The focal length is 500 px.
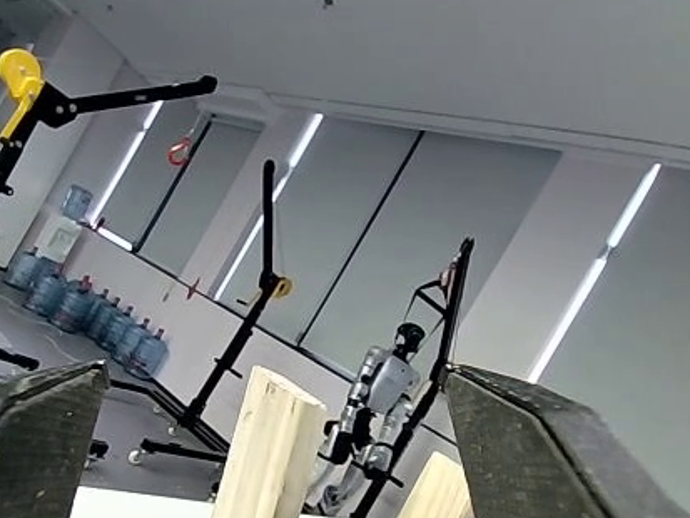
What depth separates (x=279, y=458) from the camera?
0.143 m

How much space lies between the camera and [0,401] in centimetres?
6.4

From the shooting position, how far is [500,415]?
0.080 meters

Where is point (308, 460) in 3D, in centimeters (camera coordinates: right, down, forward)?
(-1.1, 6.1, 14.7)

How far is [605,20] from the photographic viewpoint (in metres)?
2.224

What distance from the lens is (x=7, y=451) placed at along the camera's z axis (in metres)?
0.060

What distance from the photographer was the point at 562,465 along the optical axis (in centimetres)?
6.3

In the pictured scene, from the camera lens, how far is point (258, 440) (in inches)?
5.88

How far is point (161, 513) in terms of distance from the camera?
523mm

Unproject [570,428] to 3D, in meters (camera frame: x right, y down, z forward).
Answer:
(0.030, 0.023, 0.069)

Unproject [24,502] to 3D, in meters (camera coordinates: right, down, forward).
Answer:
(-0.045, 0.034, 0.063)

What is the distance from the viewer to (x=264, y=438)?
148mm
